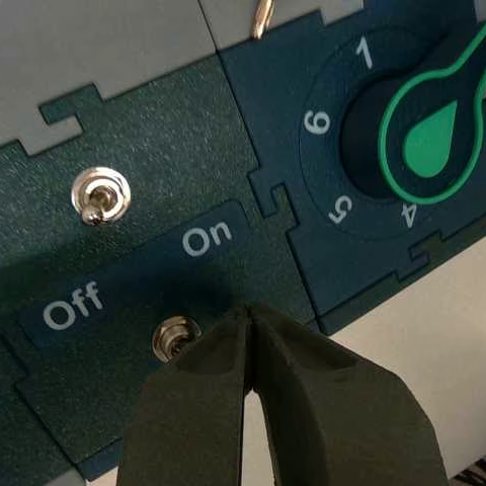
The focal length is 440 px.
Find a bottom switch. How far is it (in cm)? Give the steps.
Position in the image: (175, 335)
Edges: (152, 351), (194, 318)
Span in pixels = √((194 − 152)² + (351 − 318)²) = 53 px
Actual span ≈ 1.7 cm
Distance = focal length × actual span ÷ span in pixels = 440 × 1.7 ÷ 53 = 14.1 cm
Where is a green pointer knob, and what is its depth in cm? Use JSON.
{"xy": [429, 131], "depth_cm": 13.8}
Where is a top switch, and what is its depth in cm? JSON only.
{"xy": [99, 194], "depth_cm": 12.8}
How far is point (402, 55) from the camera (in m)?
0.152
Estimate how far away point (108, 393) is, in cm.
14.3
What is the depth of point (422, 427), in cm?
7.0
